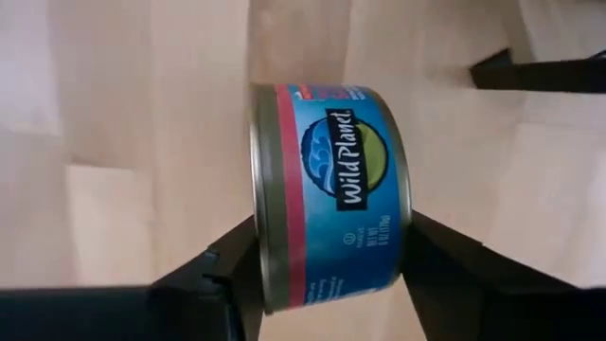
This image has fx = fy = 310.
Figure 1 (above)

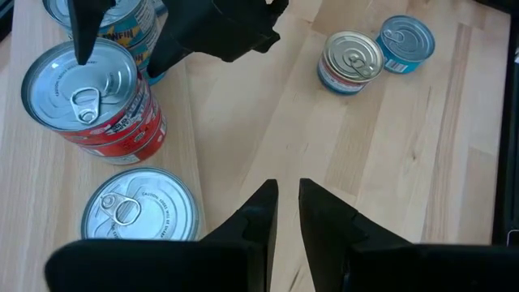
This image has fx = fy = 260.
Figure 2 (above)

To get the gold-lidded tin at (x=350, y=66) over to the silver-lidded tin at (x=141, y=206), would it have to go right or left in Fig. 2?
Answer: Left.
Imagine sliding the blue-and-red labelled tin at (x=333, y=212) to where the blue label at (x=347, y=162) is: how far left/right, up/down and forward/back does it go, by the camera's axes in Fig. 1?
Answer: Right 4mm; up 13mm; forward 2mm.
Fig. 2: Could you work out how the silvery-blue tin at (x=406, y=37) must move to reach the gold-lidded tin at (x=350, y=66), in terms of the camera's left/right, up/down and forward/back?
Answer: Left 98mm; down 56mm; back 37mm.
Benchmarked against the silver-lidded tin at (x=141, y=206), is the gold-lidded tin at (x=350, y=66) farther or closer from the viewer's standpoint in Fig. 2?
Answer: Farther.
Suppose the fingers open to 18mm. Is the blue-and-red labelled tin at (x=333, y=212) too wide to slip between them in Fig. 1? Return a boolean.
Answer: True
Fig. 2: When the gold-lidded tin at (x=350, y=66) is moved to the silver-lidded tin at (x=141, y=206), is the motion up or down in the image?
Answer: Down.
